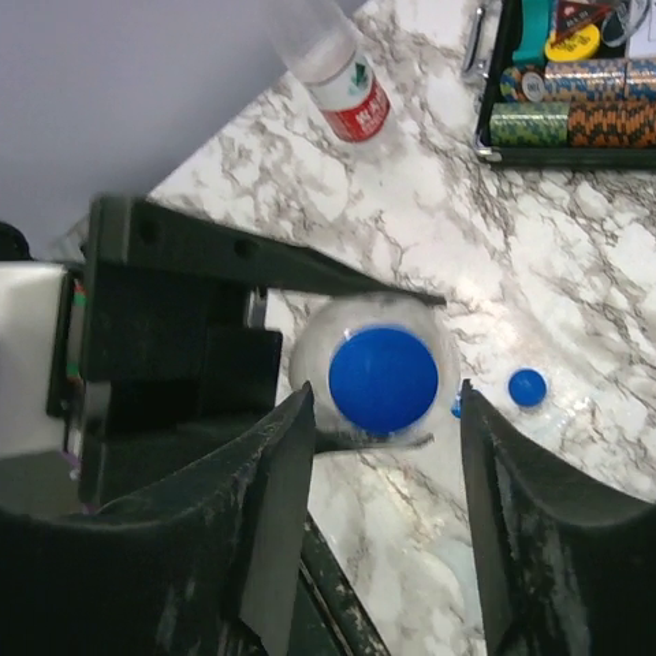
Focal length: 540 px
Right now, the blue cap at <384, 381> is 0.5 in from the gripper tips.
